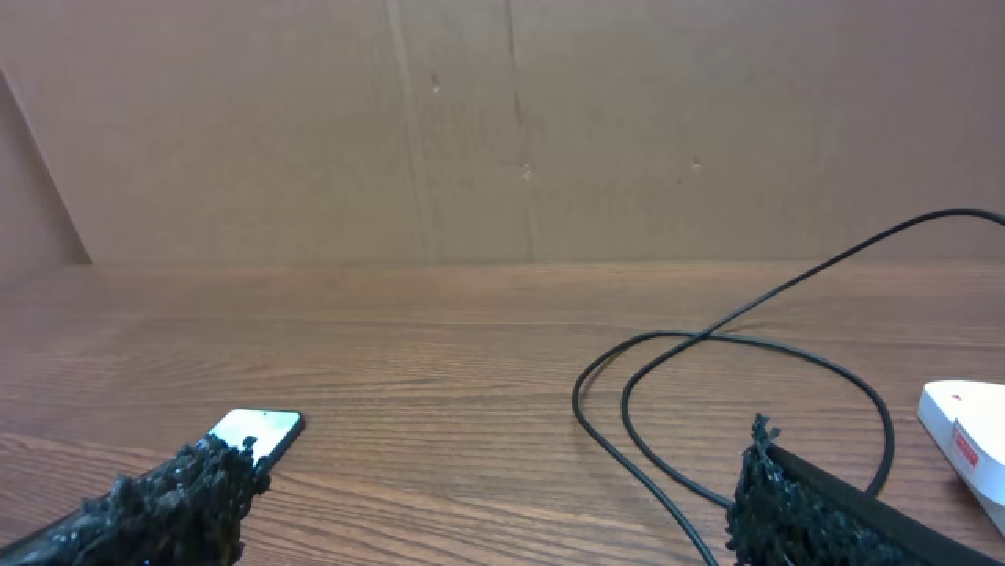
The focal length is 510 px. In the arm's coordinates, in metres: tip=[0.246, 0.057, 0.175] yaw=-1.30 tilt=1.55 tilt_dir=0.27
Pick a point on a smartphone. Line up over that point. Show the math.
Smartphone: pixel (274, 426)
Going straight down, the gripper lands: below the picture
Gap right in the picture: about -0.206 m
Gap up in the picture: about 0.246 m
Picture right, in the arm's axes = (cos(yaw), sin(yaw)) = (cos(-1.30), sin(-1.30)) = (0.267, -0.964)
Picture up, in the arm's axes = (-sin(yaw), cos(yaw)) = (0.964, 0.267)
Move = gap right * picture right + gap up * picture up = -0.206 * (0.267, -0.964) + 0.246 * (0.964, 0.267) = (0.182, 0.264) m
Goal = tip + move = (0.246, 0.057) + (0.182, 0.264) = (0.428, 0.321) m
Distance to move = sqrt(0.182^2 + 0.264^2) = 0.321 m
Lined up before the move (within 0.02 m)? 0.321 >= 0.02, so no
